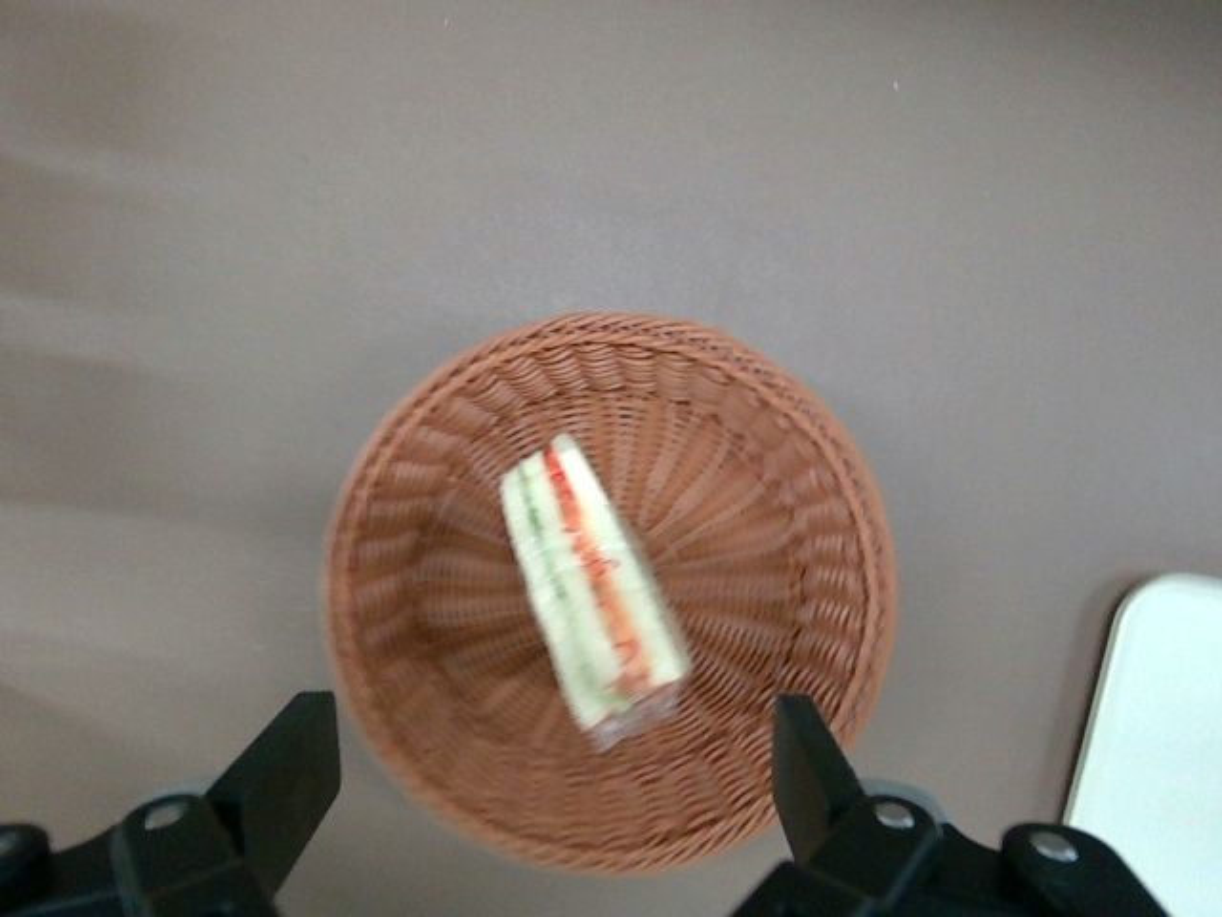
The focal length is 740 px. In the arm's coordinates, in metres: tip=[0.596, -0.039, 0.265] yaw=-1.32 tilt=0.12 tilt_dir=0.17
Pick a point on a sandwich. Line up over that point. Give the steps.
Sandwich: pixel (594, 583)
Spot straight below the gripper: (584, 566)
Offset right in the image ≈ 0.005 m
Offset up in the image ≈ -0.006 m
Image right, in the arm's axes = (cos(yaw), sin(yaw)) = (cos(-1.32), sin(-1.32)) = (0.248, -0.969)
Image up, in the arm's axes = (-sin(yaw), cos(yaw)) = (0.969, 0.248)
Move = offset right * image right + offset up * image up = 0.005 * (0.248, -0.969) + (-0.006) * (0.969, 0.248) = (-0.005, -0.006) m
New position = tip + move = (0.596, -0.039) + (-0.005, -0.006) = (0.591, -0.045) m
Length of the move = sqrt((-0.005)^2 + (-0.006)^2) = 0.008 m
Already lined up (within 0.02 m)? 0.008 < 0.02, so yes
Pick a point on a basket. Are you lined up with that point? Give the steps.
Basket: pixel (421, 572)
Spot straight below the gripper: (584, 566)
Offset right in the image ≈ -0.094 m
Offset up in the image ≈ -0.016 m
Image right, in the arm's axes = (cos(yaw), sin(yaw)) = (cos(-1.32), sin(-1.32)) = (0.248, -0.969)
Image up, in the arm's axes = (-sin(yaw), cos(yaw)) = (0.969, 0.248)
Move = offset right * image right + offset up * image up = -0.094 * (0.248, -0.969) + (-0.016) * (0.969, 0.248) = (-0.039, 0.087) m
New position = tip + move = (0.596, -0.039) + (-0.039, 0.087) = (0.557, 0.048) m
Length of the move = sqrt((-0.039)^2 + 0.087^2) = 0.095 m
Lined up (within 0.02 m)? 0.095 >= 0.02, so no
